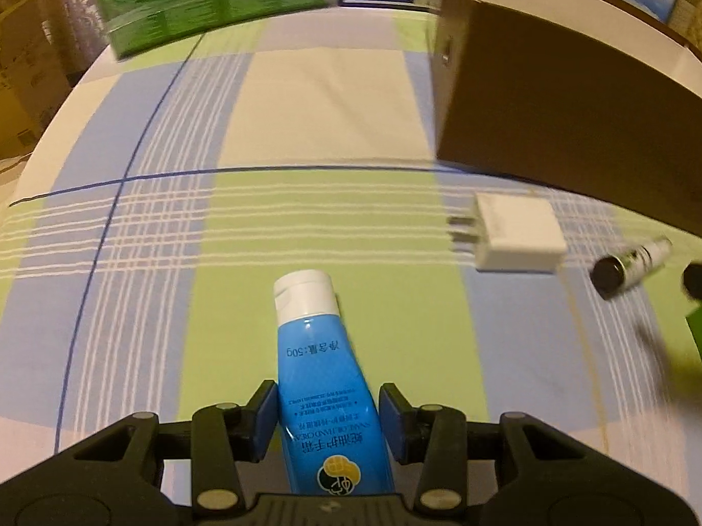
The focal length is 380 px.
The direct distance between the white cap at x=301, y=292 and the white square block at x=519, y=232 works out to 121 mm.
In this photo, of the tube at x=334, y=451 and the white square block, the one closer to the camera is the tube.
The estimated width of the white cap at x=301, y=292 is 26 mm.
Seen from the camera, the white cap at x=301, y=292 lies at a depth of 164 mm.
